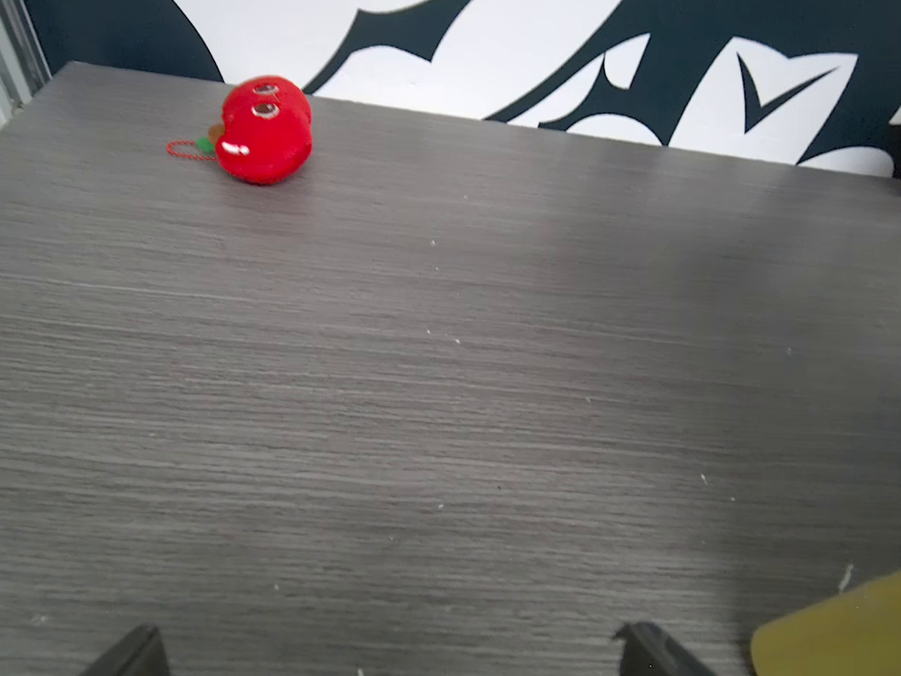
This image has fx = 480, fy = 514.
the round red toy width (inches) = 2
